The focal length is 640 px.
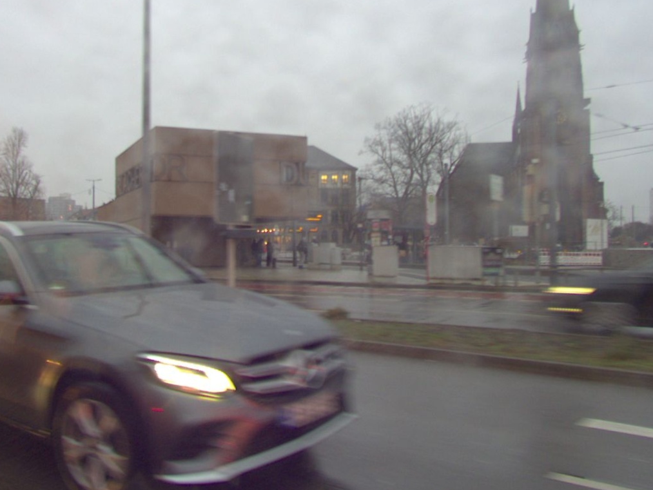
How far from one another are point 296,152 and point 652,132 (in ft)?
56.8

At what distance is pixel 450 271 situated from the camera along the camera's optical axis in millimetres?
22477

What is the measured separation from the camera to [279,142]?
3680 cm

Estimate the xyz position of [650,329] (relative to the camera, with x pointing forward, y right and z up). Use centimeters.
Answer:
(1072, 487, -124)

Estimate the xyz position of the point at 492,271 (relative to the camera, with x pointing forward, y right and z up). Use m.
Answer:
(20.46, 4.92, -0.77)

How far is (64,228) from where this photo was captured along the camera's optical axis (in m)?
4.66

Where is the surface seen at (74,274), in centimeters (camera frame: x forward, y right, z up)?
(499, -204, -24)

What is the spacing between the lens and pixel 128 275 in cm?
543

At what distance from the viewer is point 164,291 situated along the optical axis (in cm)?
424

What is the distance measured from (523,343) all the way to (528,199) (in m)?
18.5

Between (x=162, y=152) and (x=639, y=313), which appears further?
(x=162, y=152)

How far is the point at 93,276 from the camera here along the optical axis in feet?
17.2

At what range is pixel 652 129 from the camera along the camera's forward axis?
99.7ft

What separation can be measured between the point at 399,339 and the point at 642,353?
9.33ft

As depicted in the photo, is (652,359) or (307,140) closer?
(652,359)

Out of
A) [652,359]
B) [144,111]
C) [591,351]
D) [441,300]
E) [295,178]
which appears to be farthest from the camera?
[295,178]

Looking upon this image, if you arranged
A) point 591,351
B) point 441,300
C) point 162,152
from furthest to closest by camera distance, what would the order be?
point 162,152
point 441,300
point 591,351

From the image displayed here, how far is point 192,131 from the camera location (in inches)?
1356

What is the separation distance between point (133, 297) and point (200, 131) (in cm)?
3196

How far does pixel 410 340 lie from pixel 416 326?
7.44 feet

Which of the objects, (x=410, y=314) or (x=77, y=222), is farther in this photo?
(x=410, y=314)

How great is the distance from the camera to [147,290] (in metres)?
4.18

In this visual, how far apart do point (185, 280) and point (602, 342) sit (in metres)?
6.80
